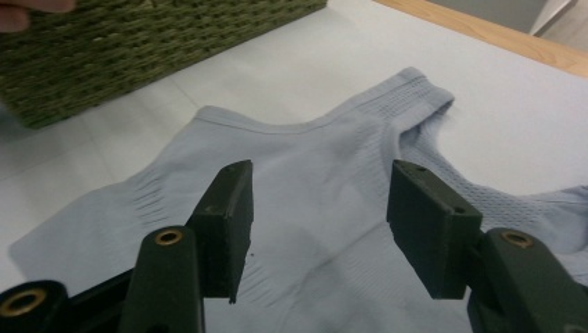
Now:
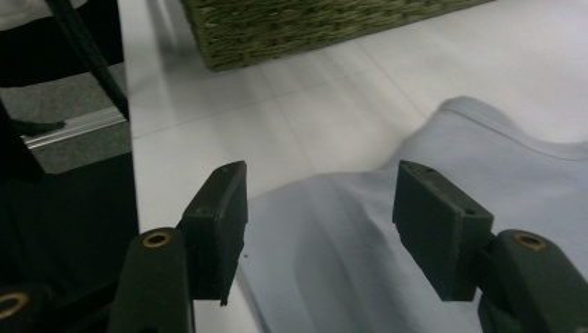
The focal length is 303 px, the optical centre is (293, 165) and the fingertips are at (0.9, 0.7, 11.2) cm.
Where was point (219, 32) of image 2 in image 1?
[22, 95]
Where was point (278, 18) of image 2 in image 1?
[79, 73]
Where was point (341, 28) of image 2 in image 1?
[149, 70]
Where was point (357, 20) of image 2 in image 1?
[161, 61]
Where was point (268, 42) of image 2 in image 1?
[78, 94]
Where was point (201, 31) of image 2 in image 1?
[1, 97]
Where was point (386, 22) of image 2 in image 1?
[191, 58]
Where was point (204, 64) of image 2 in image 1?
[20, 124]
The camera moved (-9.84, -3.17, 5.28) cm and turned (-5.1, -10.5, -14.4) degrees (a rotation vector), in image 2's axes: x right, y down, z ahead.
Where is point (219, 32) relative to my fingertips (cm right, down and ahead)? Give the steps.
In image 1: (22, 95)
Lens distortion: small
Without the rotation = (22, 95) rotated by (5.1, 10.5, 14.4) degrees = (127, 24)
Disparity in x = 127 − 219 = -92 px
Pixels from centre = 127 − 293 = -166 px
Depth = (focal length × move right − pixels from centre × move ahead) ÷ disparity = (303 × (-9.84) − (-166) × 5.28) ÷ (-92) = (-2981.52 − (-876.48)) ÷ (-92) = -2105.04 ÷ (-92) = 22.9 cm
Right of the camera = (x − centre x) × depth ÷ focal length = (219 − 293) × 22.9 ÷ 303 = -5.6 cm
Down from the camera = (y − centre y) × depth ÷ focal length = (32 − 165) × 22.9 ÷ 303 = -10.1 cm
Offset = (right, down, depth) − fingertips = (-5.6, -10.1, 22.9) − (0.9, 0.7, 11.2) = (-6.5, -10.8, 11.7) cm
Between the fingers? no
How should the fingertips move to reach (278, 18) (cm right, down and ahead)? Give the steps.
In image 1: (79, 73)
Lens distortion: small
Without the rotation = (79, 73) rotated by (5.1, 10.5, 14.4) degrees = (177, 12)
Disparity in x = 177 − 278 = -101 px
Pixels from centre = 177 − 293 = -116 px
Depth = (focal length × move right − pixels from centre × move ahead) ÷ disparity = (303 × (-9.84) − (-116) × 5.28) ÷ (-101) = (-2981.52 − (-612.48)) ÷ (-101) = -2369.04 ÷ (-101) = 23.5 cm
Right of the camera = (x − centre x) × depth ÷ focal length = (278 − 293) × 23.5 ÷ 303 = -1.2 cm
Down from the camera = (y − centre y) × depth ÷ focal length = (18 − 165) × 23.5 ÷ 303 = -11.4 cm
Offset = (right, down, depth) − fingertips = (-1.2, -11.4, 23.5) − (0.9, 0.7, 11.2) = (-2.1, -12.1, 12.3) cm
Between the fingers? no
